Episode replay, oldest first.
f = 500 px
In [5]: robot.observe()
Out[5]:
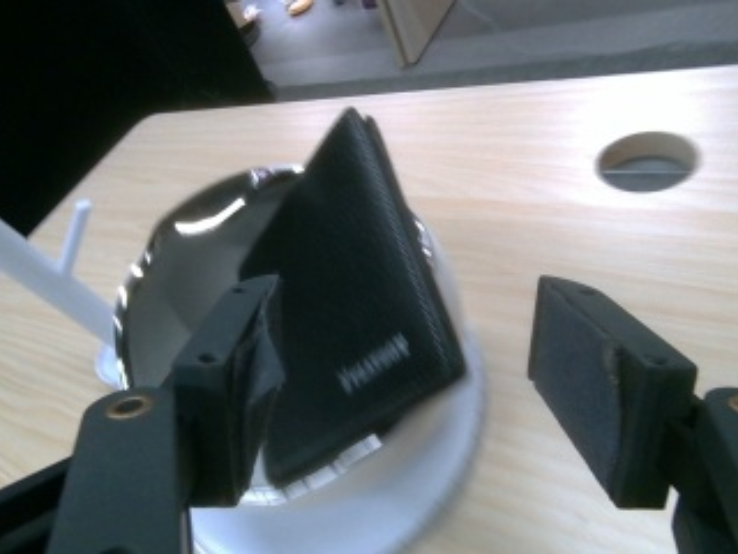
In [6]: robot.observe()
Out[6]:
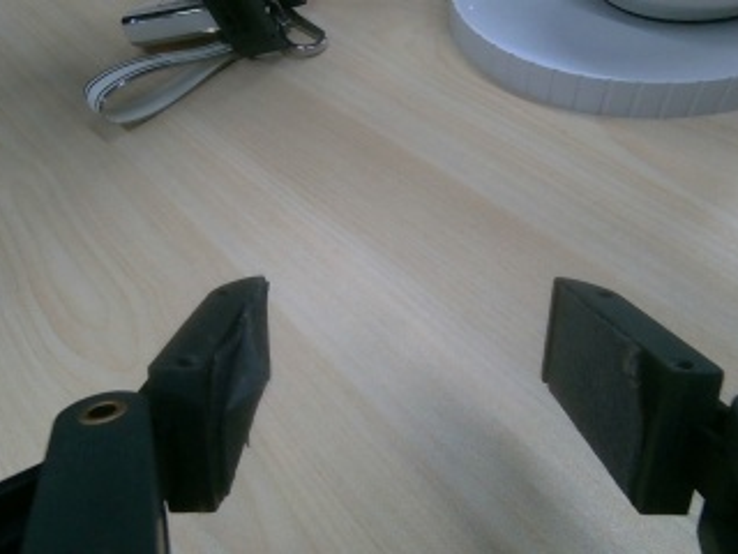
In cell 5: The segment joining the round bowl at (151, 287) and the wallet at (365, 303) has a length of 10.2 cm.
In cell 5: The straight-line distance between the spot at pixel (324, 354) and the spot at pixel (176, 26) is 119.9 cm.
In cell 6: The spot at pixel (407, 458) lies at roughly 13.4 cm from the camera.
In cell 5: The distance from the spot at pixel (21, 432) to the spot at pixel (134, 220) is 19.3 cm.
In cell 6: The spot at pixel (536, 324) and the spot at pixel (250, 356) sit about 9.7 cm from each other.
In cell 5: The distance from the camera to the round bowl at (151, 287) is 19.7 cm.
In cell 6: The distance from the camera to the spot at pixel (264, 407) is 14.7 cm.
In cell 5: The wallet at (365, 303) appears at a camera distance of 14.2 cm.
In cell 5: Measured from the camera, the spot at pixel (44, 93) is 91.4 cm away.
